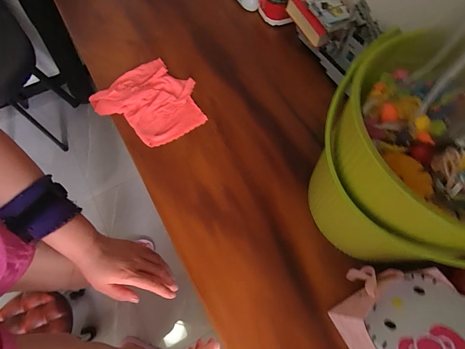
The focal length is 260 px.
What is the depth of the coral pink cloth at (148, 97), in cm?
56.1
